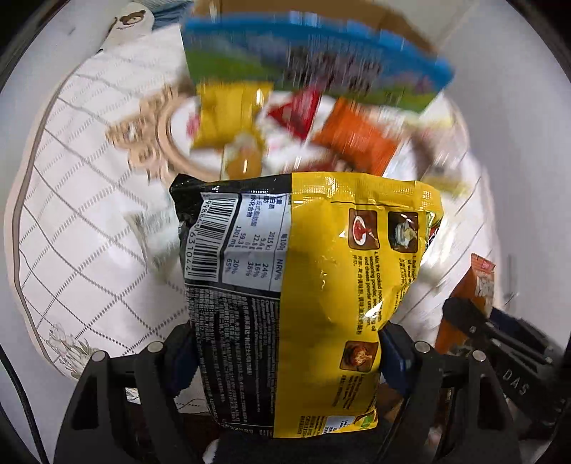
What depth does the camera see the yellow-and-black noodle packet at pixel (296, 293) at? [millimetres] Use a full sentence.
The estimated depth of the yellow-and-black noodle packet at pixel (296, 293) from the camera is 80 mm.
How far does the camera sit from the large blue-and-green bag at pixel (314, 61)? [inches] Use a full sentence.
The range from the camera to the large blue-and-green bag at pixel (314, 61) is 6.8 in.
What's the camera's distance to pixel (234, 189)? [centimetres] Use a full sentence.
Seen from the camera, pixel (234, 189) lies at a depth of 9.1 cm.
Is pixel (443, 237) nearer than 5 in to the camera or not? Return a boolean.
false
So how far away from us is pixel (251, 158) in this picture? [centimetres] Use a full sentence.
From the lens, pixel (251, 158) is about 19.0 cm away.
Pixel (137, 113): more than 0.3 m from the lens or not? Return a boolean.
false
